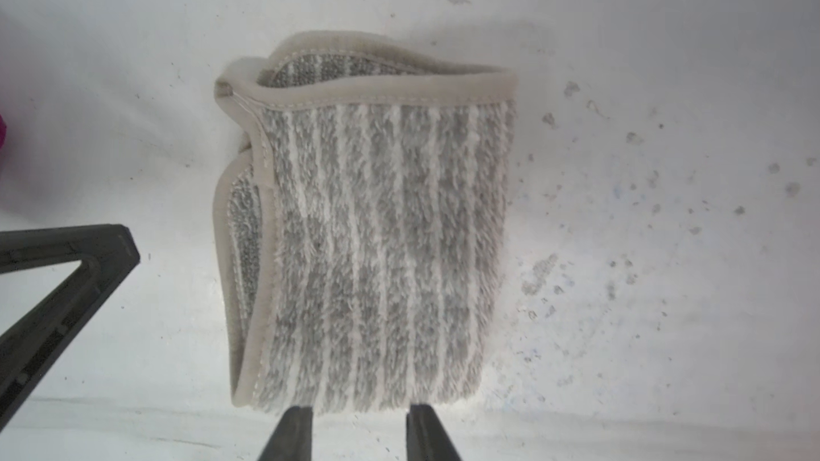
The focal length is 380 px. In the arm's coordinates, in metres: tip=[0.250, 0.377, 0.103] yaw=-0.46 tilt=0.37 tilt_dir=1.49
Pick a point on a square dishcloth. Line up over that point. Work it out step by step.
Square dishcloth: pixel (376, 245)
Where the gripper would land: (389, 310)
Gap right in the picture: about -0.006 m
Gap up in the picture: about 0.027 m
Picture right, in the arm's axes = (cos(yaw), sin(yaw)) = (cos(-0.46), sin(-0.46)) = (0.896, -0.444)
Picture up, in the arm's axes = (-sin(yaw), cos(yaw)) = (0.444, 0.896)
Move = gap right * picture right + gap up * picture up = -0.006 * (0.896, -0.444) + 0.027 * (0.444, 0.896) = (0.007, 0.027) m
Target = tip + move = (0.250, 0.377) + (0.007, 0.027) = (0.257, 0.404) m
Length of the move = sqrt(0.007^2 + 0.027^2) = 0.028 m
Lined up before the move (within 0.02 m)? 0.028 >= 0.02, so no
